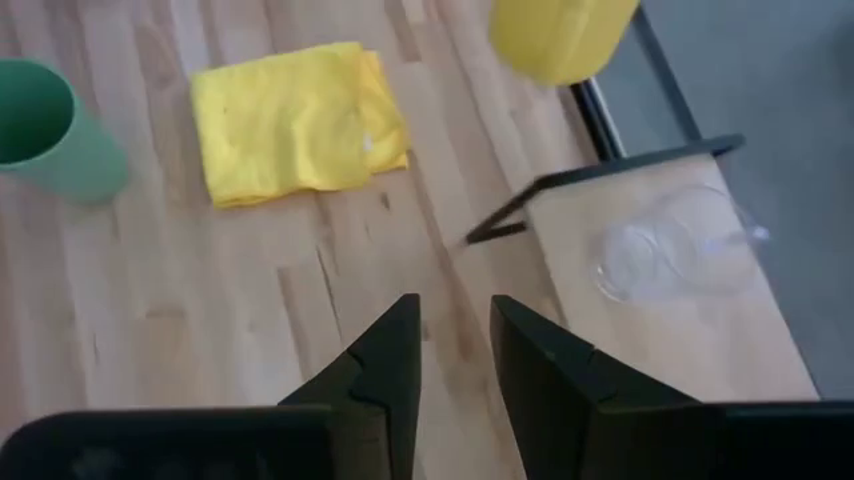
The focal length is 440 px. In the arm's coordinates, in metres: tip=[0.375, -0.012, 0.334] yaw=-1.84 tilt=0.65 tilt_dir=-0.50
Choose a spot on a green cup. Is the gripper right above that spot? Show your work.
Green cup: pixel (60, 152)
Where the gripper would land: (378, 346)
Offset right in the picture ≈ -0.246 m
Offset up in the picture ≈ 0.133 m
Picture right, in the arm's axes = (cos(yaw), sin(yaw)) = (cos(-1.84), sin(-1.84)) = (-0.266, -0.964)
Picture up, in the arm's axes = (-sin(yaw), cos(yaw)) = (0.964, -0.266)
Move = offset right · picture right + offset up · picture up = -0.246 · (-0.266, -0.964) + 0.133 · (0.964, -0.266) = (0.194, 0.202) m
Target = tip + move = (0.375, -0.012) + (0.194, 0.202) = (0.569, 0.190) m
Length of the move = √(0.194² + 0.202²) = 0.280 m
Lined up (within 0.02 m)? 0.280 ≥ 0.02, so no
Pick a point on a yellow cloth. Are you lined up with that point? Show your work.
Yellow cloth: pixel (300, 124)
Where the gripper would land: (378, 346)
Offset right in the picture ≈ -0.093 m
Offset up in the picture ≈ 0.231 m
Picture right, in the arm's axes = (cos(yaw), sin(yaw)) = (cos(-1.84), sin(-1.84)) = (-0.266, -0.964)
Picture up, in the arm's axes = (-sin(yaw), cos(yaw)) = (0.964, -0.266)
Move = offset right · picture right + offset up · picture up = -0.093 · (-0.266, -0.964) + 0.231 · (0.964, -0.266) = (0.247, 0.028) m
Target = tip + move = (0.375, -0.012) + (0.247, 0.028) = (0.622, 0.016) m
Length of the move = √(0.247² + 0.028²) = 0.249 m
Lined up (within 0.02 m)? 0.249 ≥ 0.02, so no
